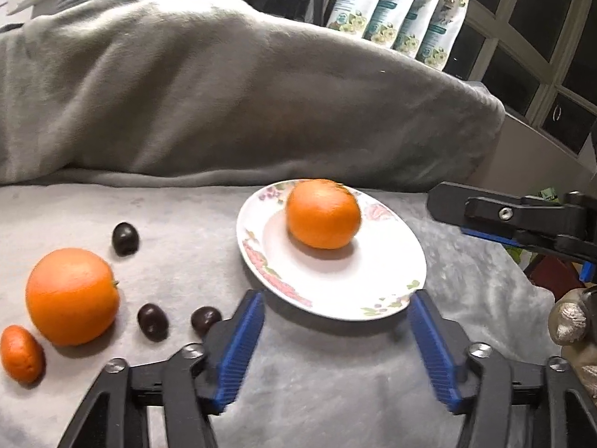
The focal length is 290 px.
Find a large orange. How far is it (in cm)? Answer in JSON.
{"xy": [323, 212], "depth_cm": 24.5}
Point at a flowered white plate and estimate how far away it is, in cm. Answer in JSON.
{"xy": [369, 280], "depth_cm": 26.1}
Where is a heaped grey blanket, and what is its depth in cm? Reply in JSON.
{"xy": [171, 87], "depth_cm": 23.3}
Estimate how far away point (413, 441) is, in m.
0.15
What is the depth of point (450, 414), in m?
0.17
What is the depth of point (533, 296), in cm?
31.4
